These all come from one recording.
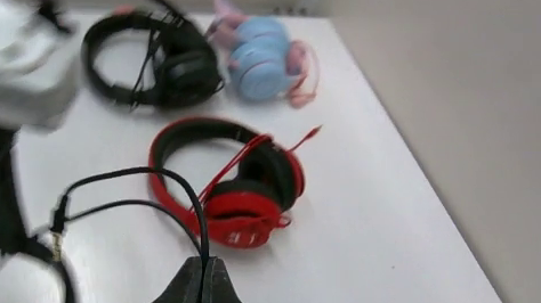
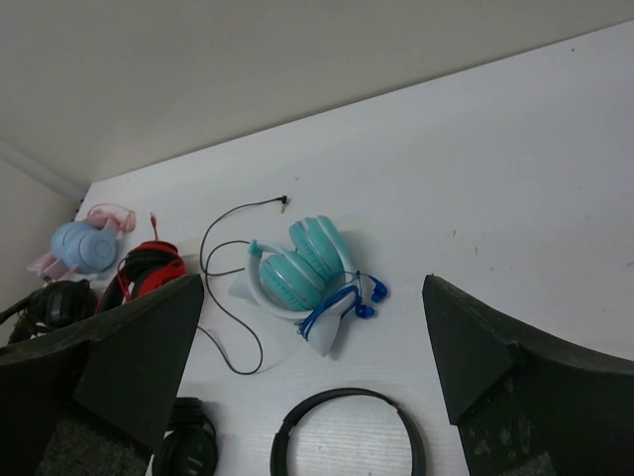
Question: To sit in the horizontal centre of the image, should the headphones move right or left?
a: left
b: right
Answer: b

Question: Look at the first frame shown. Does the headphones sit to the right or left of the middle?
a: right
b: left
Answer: b

